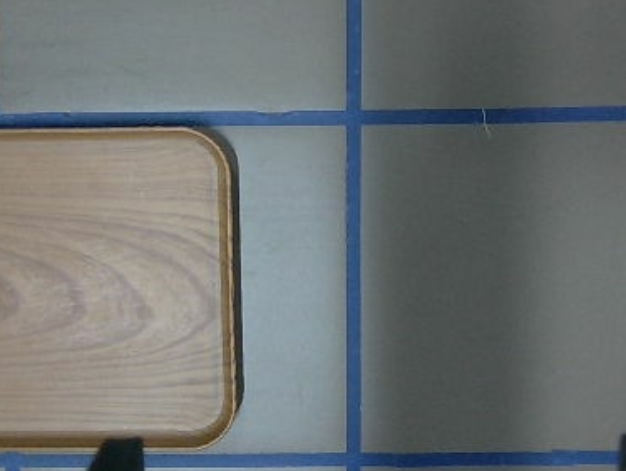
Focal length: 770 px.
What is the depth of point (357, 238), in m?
0.528
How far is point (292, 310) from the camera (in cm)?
53.5
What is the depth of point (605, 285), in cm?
52.9
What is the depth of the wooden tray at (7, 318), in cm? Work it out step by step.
Physical span ≈ 22.3 cm
Edge pixels: (6, 131), (9, 446)
Span in the image = √((9 − 6)² + (446 − 131)²) = 315 px
Distance = focal length × physical span ÷ span in the image = 770 × 22.3 ÷ 315 = 54.5 cm
